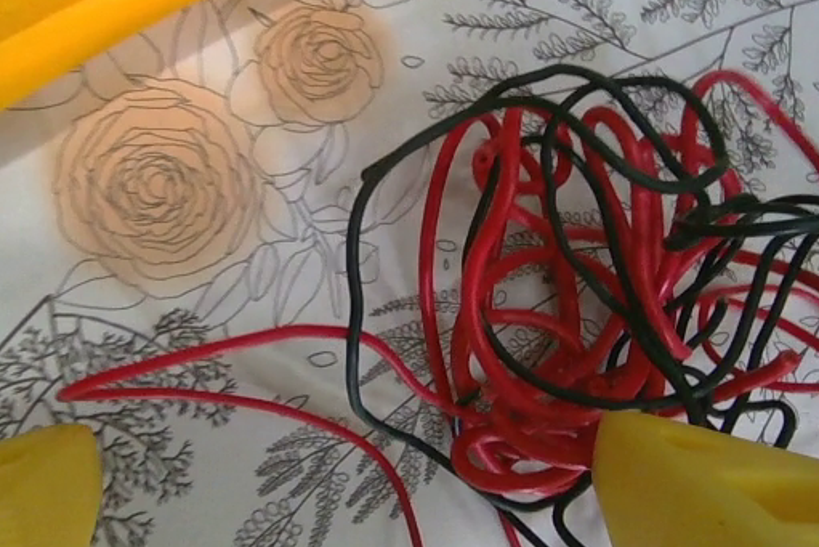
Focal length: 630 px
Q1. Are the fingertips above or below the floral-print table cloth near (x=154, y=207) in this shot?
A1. Below

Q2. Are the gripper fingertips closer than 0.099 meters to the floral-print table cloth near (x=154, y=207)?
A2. Yes

